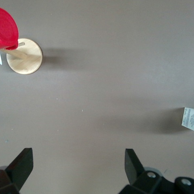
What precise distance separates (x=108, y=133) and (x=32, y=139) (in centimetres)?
29.2

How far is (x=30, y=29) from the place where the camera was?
0.543 meters

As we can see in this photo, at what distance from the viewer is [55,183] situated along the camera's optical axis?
603 millimetres

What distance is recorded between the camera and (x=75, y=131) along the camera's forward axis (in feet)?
1.925

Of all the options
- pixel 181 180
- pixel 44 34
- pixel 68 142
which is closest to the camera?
pixel 181 180

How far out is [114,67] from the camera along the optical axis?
57.3 cm

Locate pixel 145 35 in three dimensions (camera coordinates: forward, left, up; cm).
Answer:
(56.9, -17.3, 21.9)

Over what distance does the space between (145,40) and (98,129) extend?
366mm

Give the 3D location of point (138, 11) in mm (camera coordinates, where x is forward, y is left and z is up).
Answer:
(560, -144, 300)

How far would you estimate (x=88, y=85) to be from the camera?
1.882 feet

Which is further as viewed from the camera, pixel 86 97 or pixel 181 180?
pixel 86 97

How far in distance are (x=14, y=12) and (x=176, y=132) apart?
29.03 inches

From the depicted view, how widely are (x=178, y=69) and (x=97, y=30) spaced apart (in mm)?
327

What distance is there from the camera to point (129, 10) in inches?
21.96

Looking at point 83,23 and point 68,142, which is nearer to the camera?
point 83,23

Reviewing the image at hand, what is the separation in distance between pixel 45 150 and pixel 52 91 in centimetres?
23.2

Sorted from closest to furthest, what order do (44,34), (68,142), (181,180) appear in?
(181,180)
(44,34)
(68,142)

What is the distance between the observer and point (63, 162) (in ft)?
1.957

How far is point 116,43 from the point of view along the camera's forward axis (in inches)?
22.27

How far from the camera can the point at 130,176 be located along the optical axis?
13.3 cm

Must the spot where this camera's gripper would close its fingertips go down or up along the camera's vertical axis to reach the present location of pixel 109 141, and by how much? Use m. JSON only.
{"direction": "down", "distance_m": 0.105}

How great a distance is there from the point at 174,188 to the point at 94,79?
0.492 meters

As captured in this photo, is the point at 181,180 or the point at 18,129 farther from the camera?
the point at 18,129

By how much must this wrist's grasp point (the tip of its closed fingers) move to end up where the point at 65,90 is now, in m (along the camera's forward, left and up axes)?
(0.408, 0.097, 0.088)

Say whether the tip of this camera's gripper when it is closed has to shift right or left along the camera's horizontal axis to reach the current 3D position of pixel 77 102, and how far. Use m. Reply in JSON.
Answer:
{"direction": "left", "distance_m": 0.054}

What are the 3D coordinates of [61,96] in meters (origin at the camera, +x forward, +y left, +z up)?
(0.572, 0.132, 0.001)

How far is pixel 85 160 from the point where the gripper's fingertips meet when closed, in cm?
47.5
